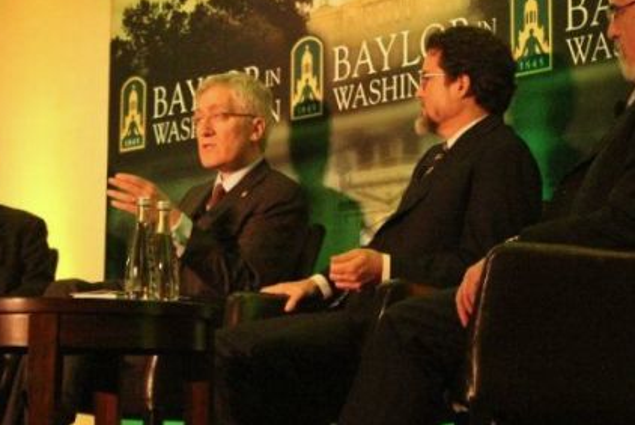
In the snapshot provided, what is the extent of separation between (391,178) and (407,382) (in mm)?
1788

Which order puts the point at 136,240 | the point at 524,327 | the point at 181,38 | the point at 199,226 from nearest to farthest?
the point at 524,327 → the point at 136,240 → the point at 199,226 → the point at 181,38

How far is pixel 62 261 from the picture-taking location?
5.81m

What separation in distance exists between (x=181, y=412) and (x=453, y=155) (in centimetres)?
109

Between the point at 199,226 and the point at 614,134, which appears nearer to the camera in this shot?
the point at 614,134

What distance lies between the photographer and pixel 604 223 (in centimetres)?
286

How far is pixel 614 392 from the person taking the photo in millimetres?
2756

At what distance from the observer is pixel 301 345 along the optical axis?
3.58 m

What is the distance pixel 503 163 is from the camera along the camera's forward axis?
365 centimetres

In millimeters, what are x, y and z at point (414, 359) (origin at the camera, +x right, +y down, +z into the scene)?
(188, 284, 2885)

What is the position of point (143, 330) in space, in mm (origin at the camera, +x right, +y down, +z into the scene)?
(-342, 232, 2917)

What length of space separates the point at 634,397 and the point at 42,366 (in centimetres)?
111

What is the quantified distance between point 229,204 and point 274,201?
162 mm

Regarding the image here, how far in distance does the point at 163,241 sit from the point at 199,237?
95 centimetres

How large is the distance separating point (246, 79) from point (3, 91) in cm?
203

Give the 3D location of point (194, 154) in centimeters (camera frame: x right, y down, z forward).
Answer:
(-44, -21, 529)

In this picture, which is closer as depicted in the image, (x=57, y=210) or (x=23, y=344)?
(x=23, y=344)

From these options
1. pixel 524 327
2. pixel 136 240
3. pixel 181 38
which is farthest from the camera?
pixel 181 38

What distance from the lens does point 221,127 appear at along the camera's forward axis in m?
4.48

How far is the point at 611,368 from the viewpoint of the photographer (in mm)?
2752

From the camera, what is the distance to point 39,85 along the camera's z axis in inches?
238

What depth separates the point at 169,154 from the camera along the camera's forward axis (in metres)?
5.38

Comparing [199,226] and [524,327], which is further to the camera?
[199,226]
